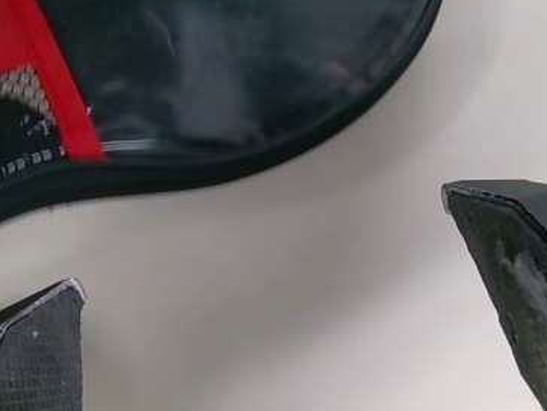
Input: Depth estimate for the surface at (313, 136), please. Give it in meters.
Output: 0.208 m.
Input: Can you tell how far the surface at (112, 176) is from the camera? Give it in meters.
Output: 0.199 m.
Input: For this image, is the surface at (218, 188) less than 0.1 m away from the camera?
Output: Nope.
Input: How far does the camera sit from the surface at (259, 147)? Give it in meters.
Output: 0.203 m.
Input: Which sits further from the lens, the surface at (525, 206) or the surface at (334, 337)?
Output: The surface at (334, 337).
Input: Camera-to-surface at (80, 82) range? Give it in meters.
Output: 0.197 m.
Input: Please determine how far apart the surface at (313, 136) and the surface at (218, 188) are. Give it in meters.
Output: 0.037 m.
